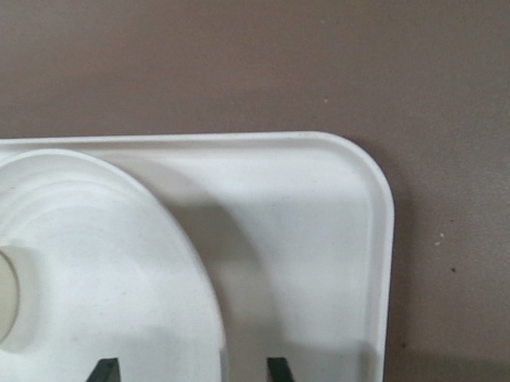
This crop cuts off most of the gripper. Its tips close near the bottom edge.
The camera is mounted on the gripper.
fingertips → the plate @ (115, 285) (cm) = 8.0
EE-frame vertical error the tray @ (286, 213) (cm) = up by 6.0
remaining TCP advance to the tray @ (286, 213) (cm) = 3.2
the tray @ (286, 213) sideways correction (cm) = right by 4.0
